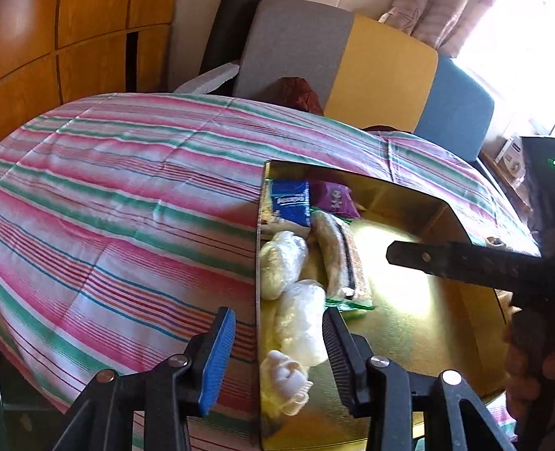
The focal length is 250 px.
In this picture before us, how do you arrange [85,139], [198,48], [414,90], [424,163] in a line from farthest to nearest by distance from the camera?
[198,48] → [414,90] → [424,163] → [85,139]

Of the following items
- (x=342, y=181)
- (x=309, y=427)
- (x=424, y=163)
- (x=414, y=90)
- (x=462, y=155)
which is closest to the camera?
(x=309, y=427)

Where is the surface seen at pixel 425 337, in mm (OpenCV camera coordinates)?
(155, 114, 210)

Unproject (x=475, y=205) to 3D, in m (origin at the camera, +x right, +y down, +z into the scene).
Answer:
(0.470, -0.060, 0.461)

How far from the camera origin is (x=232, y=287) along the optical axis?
0.22 m

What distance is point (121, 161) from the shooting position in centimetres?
30.7

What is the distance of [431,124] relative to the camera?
33.42 inches

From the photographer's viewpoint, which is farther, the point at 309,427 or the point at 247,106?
the point at 247,106

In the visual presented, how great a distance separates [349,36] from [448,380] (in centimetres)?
105.8

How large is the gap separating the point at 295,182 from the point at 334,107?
0.78 metres

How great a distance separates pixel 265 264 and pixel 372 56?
0.96m

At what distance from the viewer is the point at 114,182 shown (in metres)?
0.28

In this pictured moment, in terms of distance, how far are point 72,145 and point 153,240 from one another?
0.994 ft

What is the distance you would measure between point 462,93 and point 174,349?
1.25 m

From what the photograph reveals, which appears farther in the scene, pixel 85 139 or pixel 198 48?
pixel 198 48

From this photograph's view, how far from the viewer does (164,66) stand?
104.0cm

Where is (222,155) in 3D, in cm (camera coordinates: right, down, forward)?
(-7.9, -10.2, 35.0)

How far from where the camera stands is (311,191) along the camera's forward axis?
27.3 cm

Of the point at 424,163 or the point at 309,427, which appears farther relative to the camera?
the point at 424,163

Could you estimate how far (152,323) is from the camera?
17.4cm

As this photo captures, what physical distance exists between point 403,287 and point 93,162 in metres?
0.45

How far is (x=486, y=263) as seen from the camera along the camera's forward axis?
0.313 ft

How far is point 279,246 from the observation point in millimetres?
211
